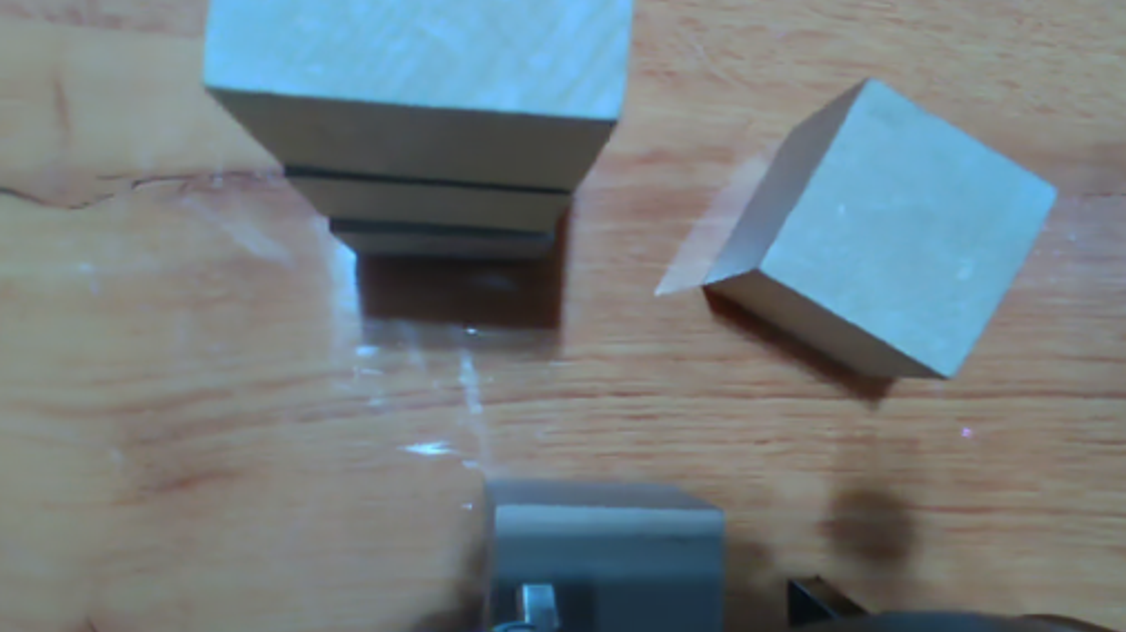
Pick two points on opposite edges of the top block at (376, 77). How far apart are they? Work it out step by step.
True span ~ 5.7 cm
Edge pixels: (205, 77), (626, 77)
Span in pixels = 626 - 205 = 421 px
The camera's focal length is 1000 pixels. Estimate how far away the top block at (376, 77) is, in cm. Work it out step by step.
Distance from the camera = focal length * true span / span in pixels = 1000 * 5.7 / 421 = 13.5 cm
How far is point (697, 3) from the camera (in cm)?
31.8
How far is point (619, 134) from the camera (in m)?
0.318
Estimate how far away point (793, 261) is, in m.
0.260
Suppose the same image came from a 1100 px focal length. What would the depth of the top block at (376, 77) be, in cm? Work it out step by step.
Distance from the camera = focal length * true span / span in pixels = 1100 * 5.7 / 421 = 14.9 cm
